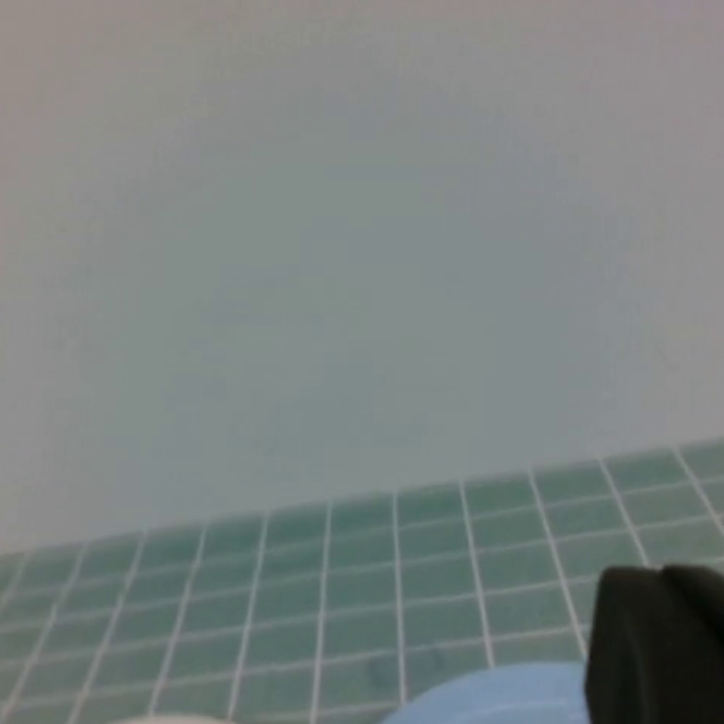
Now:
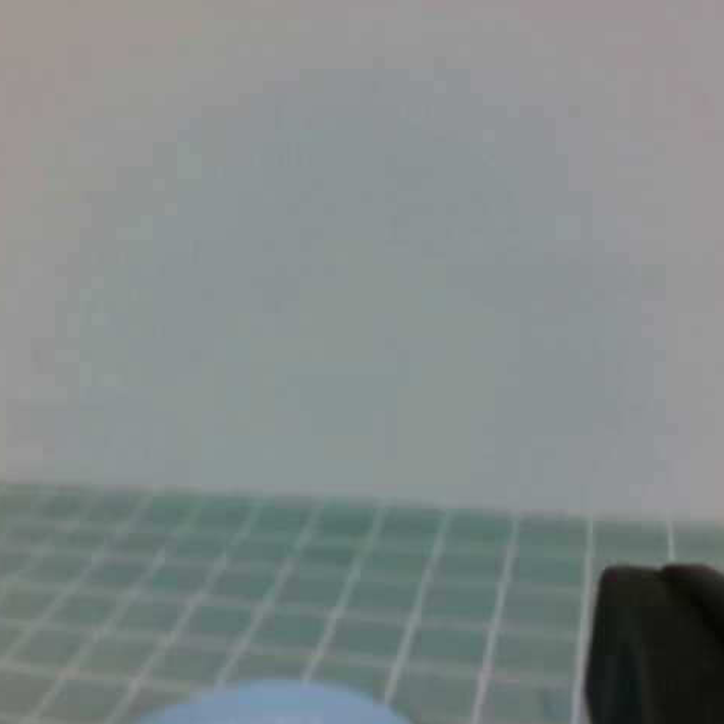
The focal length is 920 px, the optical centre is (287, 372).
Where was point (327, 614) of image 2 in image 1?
[166, 644]
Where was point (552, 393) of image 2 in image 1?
[337, 389]
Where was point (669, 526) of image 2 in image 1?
[462, 487]
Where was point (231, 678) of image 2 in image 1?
out of view
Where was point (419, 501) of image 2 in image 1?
[240, 515]
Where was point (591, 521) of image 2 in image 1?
[396, 498]
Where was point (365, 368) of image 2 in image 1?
[163, 400]
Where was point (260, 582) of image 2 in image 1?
[97, 629]
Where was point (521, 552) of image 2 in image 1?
[338, 541]
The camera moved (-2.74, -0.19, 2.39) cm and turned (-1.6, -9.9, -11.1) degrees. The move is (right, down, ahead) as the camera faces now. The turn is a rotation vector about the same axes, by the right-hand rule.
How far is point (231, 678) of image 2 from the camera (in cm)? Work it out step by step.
Same point in image 1: out of view, so can't triangulate
Estimated depth ~ 49.4 cm
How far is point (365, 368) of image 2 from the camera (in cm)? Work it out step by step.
Same point in image 1: (163, 400)
Lens distortion: small
Without the rotation = (163, 400) rotated by (1.6, 9.9, 11.1) degrees = (321, 365)
Parallax in x = 321 - 365 = -44 px
Pixels from centre = 321 - 287 = 34 px
Depth = (focal length * move right - pixels from centre * move ahead) / parallax = (920 * (-2.74) - 34 * 2.39) / (-44) = (-2520.8 - 81.26) / (-44) = -2602.06 / (-44) = 59.1 cm
